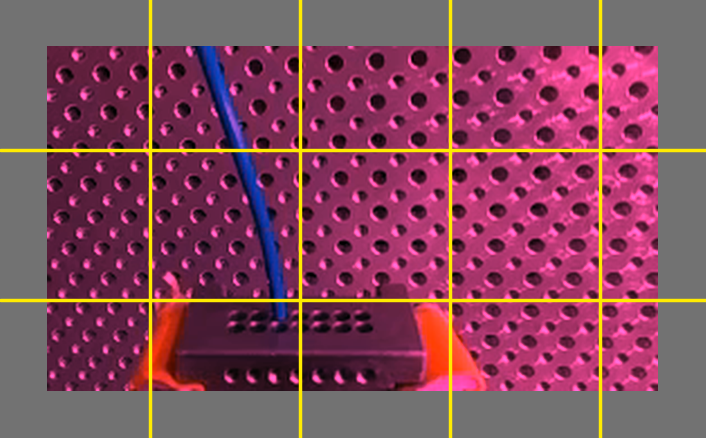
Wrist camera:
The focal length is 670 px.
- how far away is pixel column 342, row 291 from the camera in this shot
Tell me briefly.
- Approximately 38.5 cm.
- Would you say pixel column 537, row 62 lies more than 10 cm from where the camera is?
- yes
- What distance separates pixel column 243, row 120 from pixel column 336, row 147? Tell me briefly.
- My estimate is 4.9 cm.
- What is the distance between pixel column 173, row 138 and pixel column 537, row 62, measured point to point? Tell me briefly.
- The distance is about 18.4 cm.
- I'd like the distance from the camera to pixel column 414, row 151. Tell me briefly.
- 34.8 cm, roughly.
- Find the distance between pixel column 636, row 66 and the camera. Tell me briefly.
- It's 32.7 cm away.
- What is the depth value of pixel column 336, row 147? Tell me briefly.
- Around 35.1 cm.
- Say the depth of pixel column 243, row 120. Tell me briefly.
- I'd say 34.4 cm.
